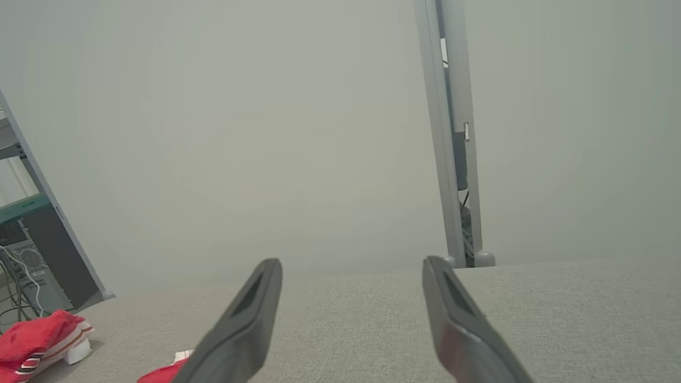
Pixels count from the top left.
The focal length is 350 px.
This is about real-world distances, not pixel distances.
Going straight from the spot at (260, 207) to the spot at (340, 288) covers 38.4 cm.
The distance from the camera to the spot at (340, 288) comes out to 43.4 cm.
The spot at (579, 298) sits 30.8 cm from the camera.
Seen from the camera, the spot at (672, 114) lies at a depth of 53.8 cm.
